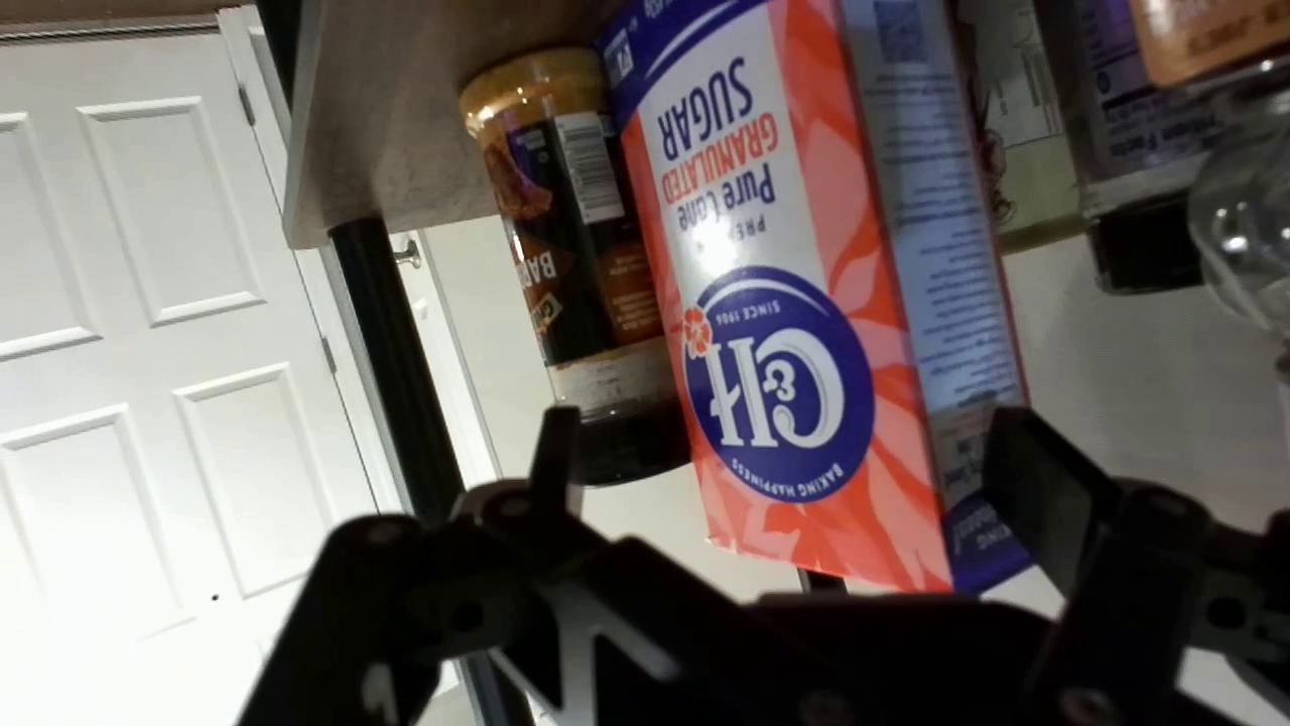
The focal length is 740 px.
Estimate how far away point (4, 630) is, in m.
1.787
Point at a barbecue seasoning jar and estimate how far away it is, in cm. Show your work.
Position in the image: (579, 271)
Endpoints: (522, 55), (640, 478)
Size in pixels = √((640 − 522)² + (478 − 55)²) = 439 px
True size ≈ 13.8 cm
Distance from the camera = focal length × true size / size in pixels = 740 × 13.8 / 439 = 23.3 cm
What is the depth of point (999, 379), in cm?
16.3
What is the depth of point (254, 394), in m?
2.086
